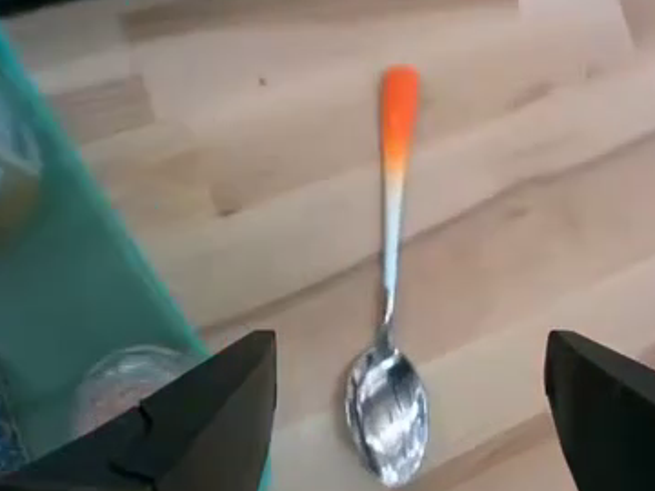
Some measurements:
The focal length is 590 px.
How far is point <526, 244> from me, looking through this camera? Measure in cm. 26.5 centimetres
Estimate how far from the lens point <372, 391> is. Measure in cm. 24.6 centimetres
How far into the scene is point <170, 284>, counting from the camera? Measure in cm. 23.3 centimetres
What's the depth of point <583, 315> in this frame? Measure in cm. 26.9 centimetres
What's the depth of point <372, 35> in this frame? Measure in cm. 25.4 centimetres
